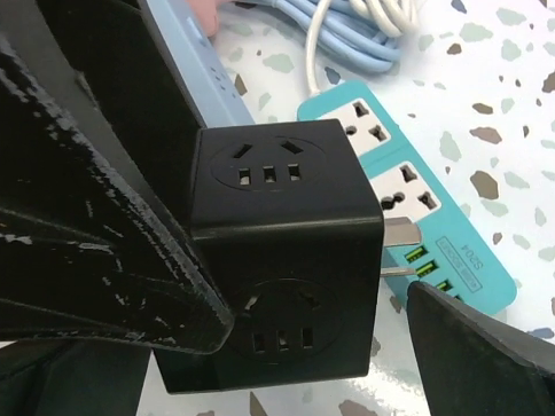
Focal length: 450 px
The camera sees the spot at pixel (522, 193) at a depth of 28.3cm.
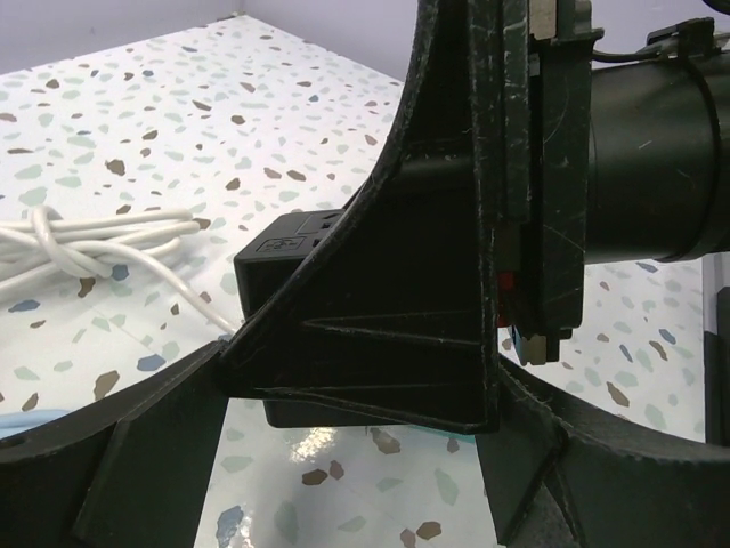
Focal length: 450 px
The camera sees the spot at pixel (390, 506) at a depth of 23.9cm.
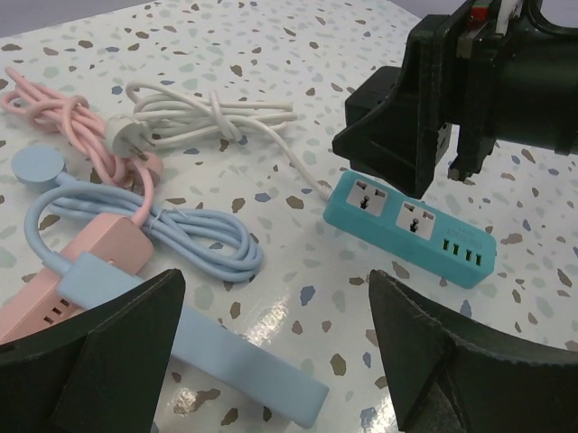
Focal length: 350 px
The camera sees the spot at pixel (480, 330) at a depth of 8.3cm.
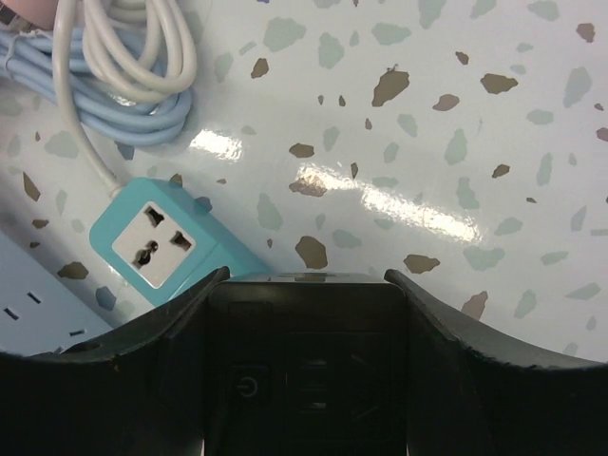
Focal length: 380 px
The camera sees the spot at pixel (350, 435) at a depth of 10.3cm.
